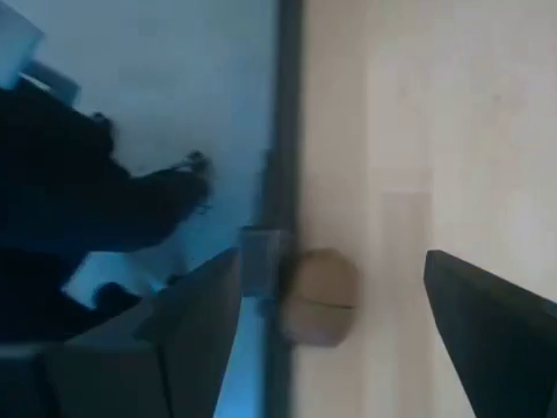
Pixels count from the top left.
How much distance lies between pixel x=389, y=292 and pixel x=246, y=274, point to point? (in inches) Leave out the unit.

4.3

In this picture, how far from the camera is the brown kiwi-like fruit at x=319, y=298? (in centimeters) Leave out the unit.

23.2

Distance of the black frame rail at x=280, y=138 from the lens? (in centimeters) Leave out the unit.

30.5

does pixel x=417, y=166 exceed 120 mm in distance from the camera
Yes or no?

yes

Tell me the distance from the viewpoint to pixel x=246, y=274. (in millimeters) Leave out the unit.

235

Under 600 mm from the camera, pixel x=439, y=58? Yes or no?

yes

